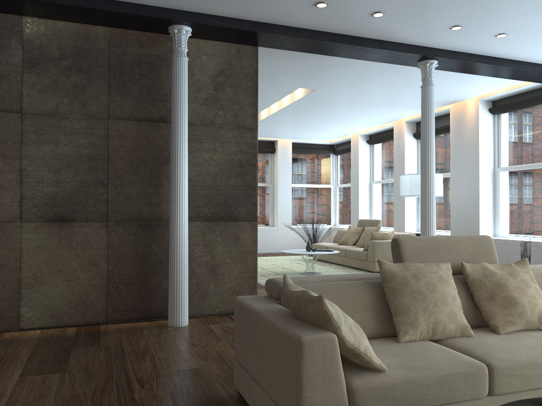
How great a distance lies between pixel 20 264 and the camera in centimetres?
430

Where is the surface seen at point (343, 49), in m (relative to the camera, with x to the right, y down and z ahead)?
(0.80, -1.69, 5.19)

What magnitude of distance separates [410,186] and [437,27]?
3.31 metres

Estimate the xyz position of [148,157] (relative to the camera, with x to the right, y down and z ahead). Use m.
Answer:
(-1.23, -0.46, 4.71)

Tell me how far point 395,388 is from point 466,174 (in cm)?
686

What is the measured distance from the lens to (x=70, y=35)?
14.7 ft

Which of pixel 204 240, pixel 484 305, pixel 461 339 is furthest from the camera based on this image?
pixel 204 240

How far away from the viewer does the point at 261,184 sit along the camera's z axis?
12.6m

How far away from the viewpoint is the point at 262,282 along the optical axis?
281 inches

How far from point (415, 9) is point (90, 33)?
10.2 ft

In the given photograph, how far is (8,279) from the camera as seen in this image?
4266 mm

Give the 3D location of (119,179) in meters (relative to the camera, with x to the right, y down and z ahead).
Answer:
(-1.49, -0.23, 4.61)

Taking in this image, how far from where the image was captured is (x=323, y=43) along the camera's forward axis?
16.3ft

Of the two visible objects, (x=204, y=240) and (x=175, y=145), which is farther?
(x=204, y=240)

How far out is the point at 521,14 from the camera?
4476mm

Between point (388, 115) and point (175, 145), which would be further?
point (388, 115)

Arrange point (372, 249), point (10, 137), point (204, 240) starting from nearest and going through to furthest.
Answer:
point (10, 137), point (204, 240), point (372, 249)

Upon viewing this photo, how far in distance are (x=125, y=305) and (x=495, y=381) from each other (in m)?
3.44

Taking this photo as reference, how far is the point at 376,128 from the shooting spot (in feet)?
35.6

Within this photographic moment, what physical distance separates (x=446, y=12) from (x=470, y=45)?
1.06m

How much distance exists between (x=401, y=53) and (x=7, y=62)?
4035 mm

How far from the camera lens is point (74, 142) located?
4.47 meters

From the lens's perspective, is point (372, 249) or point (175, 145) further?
point (372, 249)
